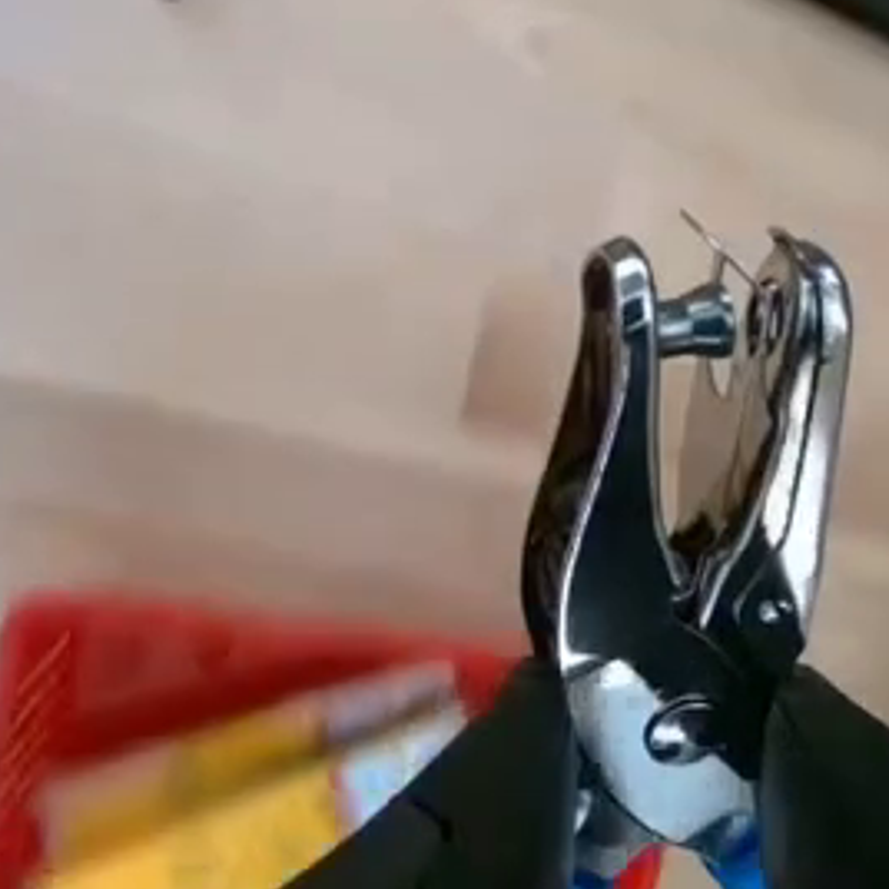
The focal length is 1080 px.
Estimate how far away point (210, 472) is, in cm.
26.3
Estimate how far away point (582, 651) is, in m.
0.09
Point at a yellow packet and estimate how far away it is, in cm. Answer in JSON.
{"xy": [107, 804], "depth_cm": 23.2}
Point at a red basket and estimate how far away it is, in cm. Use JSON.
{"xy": [124, 671], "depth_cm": 25.1}
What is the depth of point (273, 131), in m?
0.26
